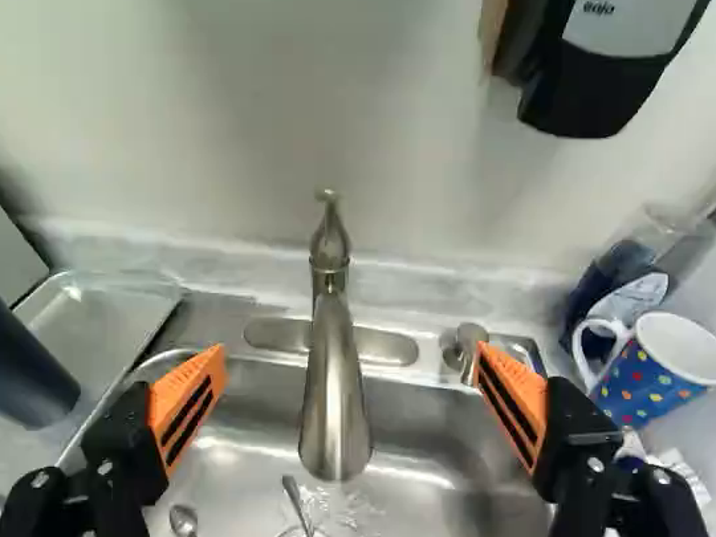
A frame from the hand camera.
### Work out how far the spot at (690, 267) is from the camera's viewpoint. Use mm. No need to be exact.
It's 343 millimetres away.

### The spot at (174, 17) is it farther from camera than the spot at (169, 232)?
no

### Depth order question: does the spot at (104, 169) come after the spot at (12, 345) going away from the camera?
yes

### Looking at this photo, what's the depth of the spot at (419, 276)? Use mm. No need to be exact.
483 millimetres from the camera.

